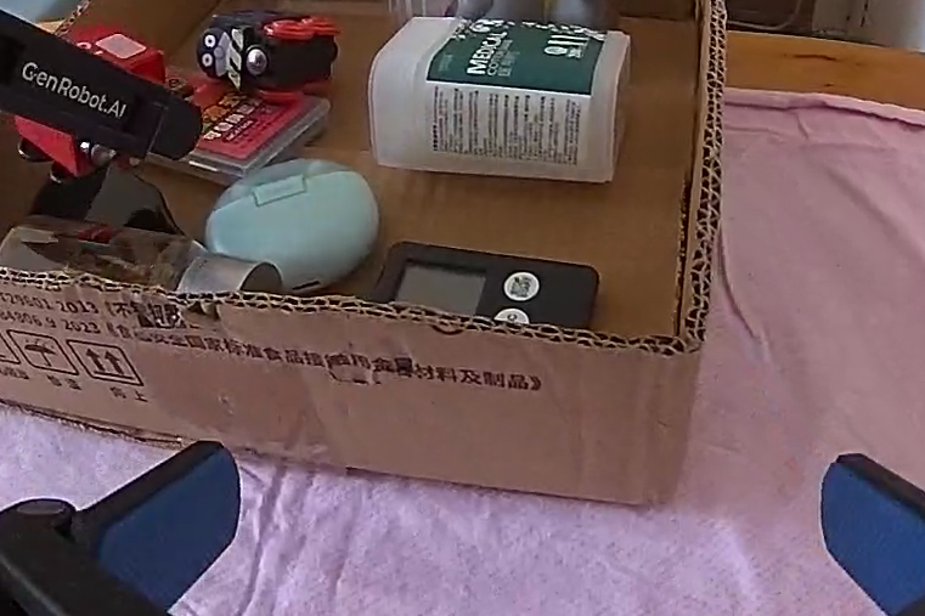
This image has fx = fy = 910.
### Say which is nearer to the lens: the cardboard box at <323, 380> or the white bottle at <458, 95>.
the cardboard box

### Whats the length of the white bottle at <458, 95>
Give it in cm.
about 8.4 cm

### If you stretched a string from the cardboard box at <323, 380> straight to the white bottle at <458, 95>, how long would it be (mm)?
about 111 mm

